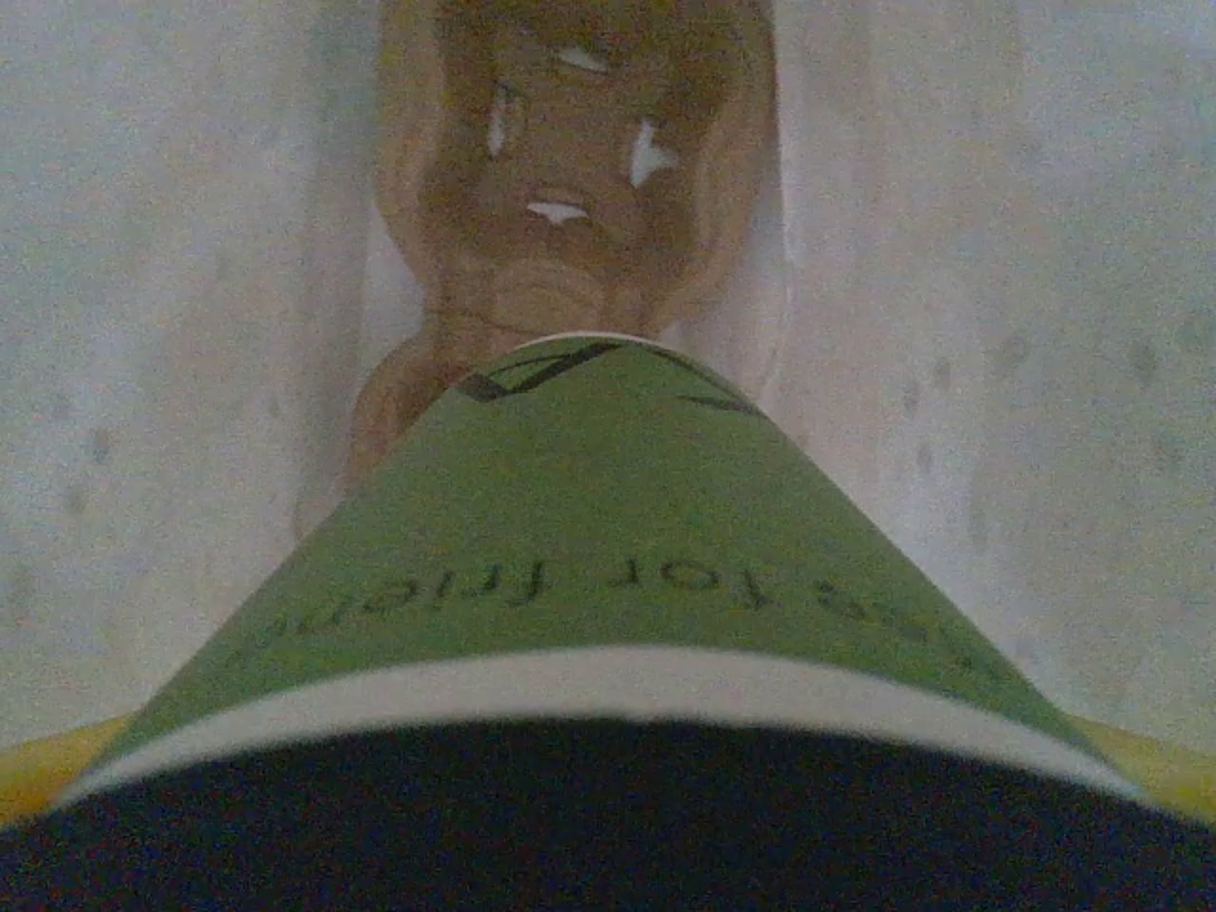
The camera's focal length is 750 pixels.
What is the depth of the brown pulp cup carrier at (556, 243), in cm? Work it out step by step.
Physical span ~ 10.4 cm
Opposite edges: (391, 231), (734, 257)
Apparent span = sqrt((734 - 391)**2 + (257 - 231)**2) = 344 px
Depth = focal length * physical span / apparent span = 750 * 10.4 / 344 = 22.7 cm
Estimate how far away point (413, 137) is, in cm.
21.4
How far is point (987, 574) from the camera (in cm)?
32.5
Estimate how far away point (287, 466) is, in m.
0.273
